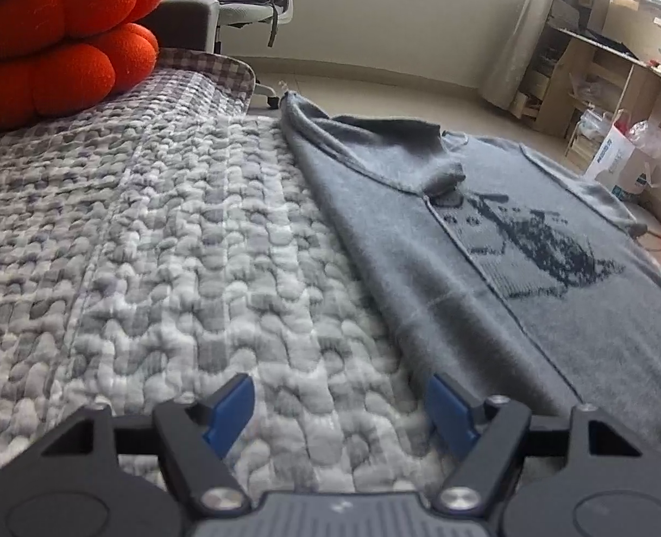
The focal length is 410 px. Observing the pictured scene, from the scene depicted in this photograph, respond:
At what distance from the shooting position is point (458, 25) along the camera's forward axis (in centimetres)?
214.0

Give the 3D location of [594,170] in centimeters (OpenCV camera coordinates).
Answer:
(134.1, -51.5, 171.6)

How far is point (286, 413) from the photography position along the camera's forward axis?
181mm

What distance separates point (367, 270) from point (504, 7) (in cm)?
269.7

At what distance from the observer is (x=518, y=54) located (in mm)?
2071

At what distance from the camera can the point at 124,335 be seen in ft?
0.654

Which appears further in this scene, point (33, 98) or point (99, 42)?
point (99, 42)

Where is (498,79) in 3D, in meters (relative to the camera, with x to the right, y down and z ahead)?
(1.061, -1.224, 2.239)

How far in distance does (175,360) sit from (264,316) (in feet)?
0.186

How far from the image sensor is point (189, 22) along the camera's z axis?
0.680 metres

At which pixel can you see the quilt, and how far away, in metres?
[155, 256], 0.252 metres

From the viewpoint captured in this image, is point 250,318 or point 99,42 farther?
point 99,42

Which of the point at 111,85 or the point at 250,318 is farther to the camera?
the point at 111,85

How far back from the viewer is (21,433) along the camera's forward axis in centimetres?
15.3

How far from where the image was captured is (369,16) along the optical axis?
207.6 centimetres

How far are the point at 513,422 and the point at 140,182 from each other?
33.2 centimetres

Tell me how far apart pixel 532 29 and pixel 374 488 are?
267.1cm

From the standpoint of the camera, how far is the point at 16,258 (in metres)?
0.257
